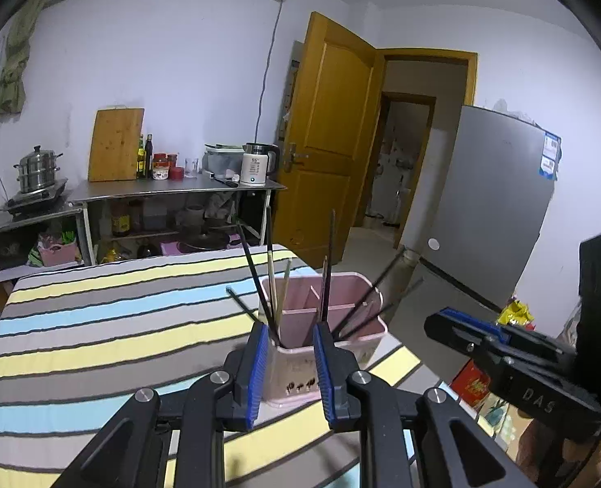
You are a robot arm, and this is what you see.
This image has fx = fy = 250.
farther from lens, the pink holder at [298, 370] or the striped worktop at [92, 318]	The striped worktop
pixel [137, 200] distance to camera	1235 millimeters
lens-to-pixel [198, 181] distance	1311 millimeters
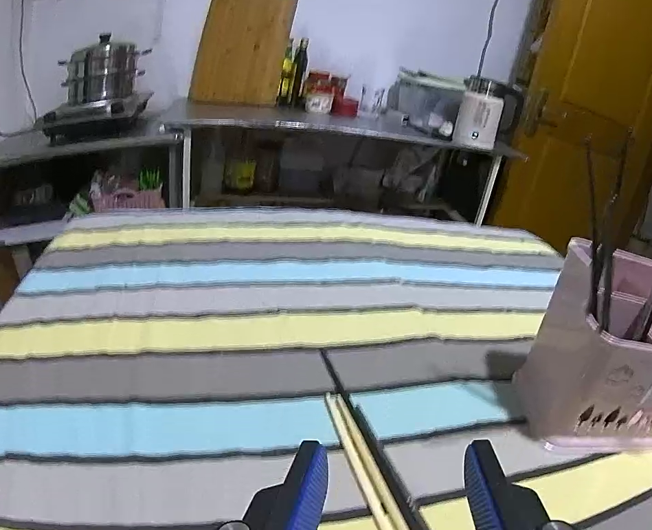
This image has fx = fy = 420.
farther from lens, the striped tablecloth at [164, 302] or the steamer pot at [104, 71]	The steamer pot
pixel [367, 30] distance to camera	1458 millimeters
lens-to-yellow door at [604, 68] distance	1299 millimeters
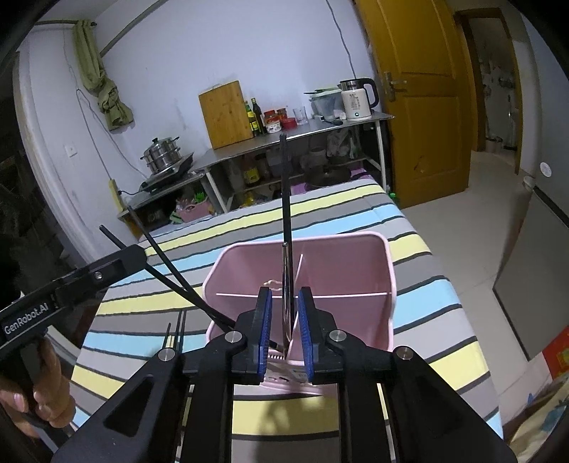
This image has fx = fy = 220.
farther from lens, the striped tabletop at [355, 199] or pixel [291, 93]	Pixel [291, 93]
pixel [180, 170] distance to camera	1179 millimeters
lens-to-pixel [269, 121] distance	1313 millimeters
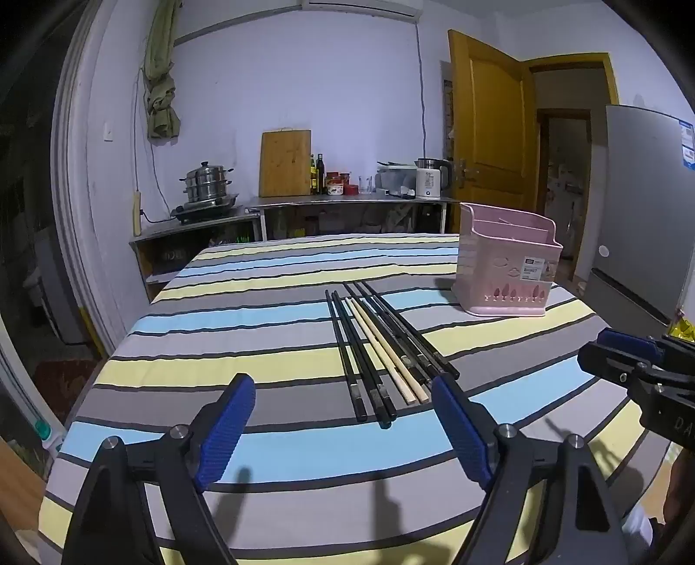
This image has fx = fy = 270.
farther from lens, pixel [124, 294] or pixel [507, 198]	Pixel [507, 198]
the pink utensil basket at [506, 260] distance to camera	294 millimeters
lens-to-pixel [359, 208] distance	1644 millimeters
